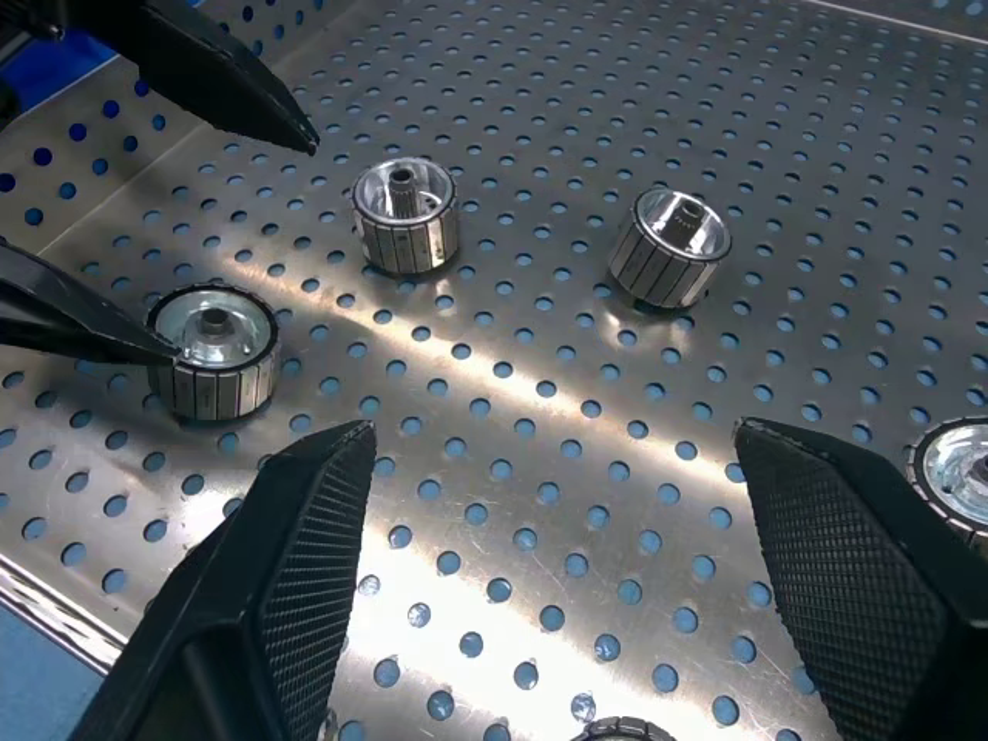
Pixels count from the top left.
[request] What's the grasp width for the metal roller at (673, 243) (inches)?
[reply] 1.3 in
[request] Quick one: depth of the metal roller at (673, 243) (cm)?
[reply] 20.4 cm
